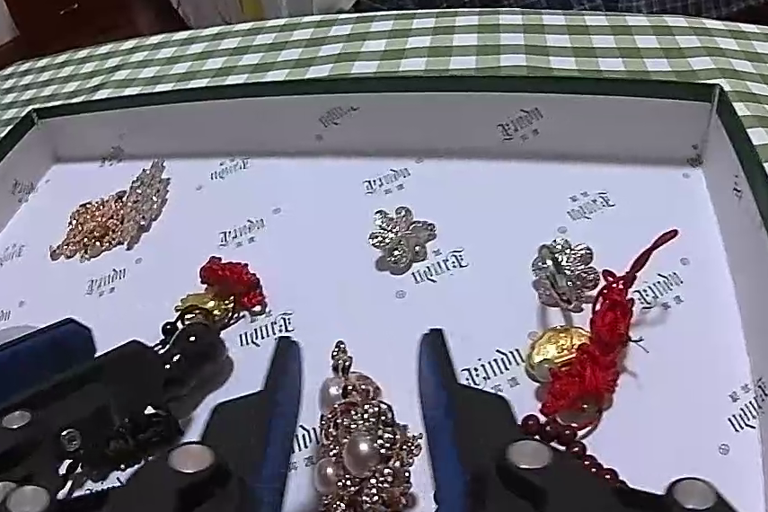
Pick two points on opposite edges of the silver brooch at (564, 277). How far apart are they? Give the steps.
Real span ≈ 2.0 cm
Opposite edges: (558, 308), (572, 243)
Span in the image = √((572 − 558)² + (308 − 243)²) = 66 px
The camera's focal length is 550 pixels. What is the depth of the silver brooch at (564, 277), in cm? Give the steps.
Distance = focal length × real span / span in the image = 550 × 2.0 / 66 = 16.7 cm
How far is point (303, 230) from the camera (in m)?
0.201
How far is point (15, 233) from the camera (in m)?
0.237
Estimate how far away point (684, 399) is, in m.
0.126
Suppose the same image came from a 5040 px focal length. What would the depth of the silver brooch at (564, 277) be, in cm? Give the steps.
Distance = focal length × real span / span in the image = 5040 × 2.0 / 66 = 152.7 cm
